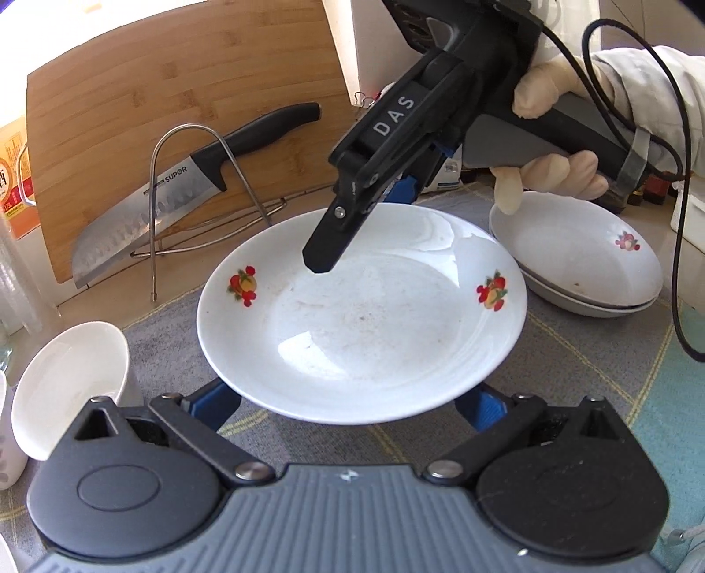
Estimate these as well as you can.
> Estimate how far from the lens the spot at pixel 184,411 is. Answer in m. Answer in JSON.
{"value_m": 0.082}
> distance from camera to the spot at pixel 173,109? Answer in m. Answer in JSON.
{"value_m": 0.246}
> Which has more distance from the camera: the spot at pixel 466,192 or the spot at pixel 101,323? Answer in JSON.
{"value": "spot at pixel 466,192"}
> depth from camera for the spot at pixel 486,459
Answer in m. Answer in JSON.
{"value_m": 0.063}
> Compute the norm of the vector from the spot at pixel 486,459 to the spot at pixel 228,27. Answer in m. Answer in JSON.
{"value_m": 0.395}
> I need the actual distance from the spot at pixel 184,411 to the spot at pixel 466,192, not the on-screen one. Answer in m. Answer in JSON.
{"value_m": 0.414}
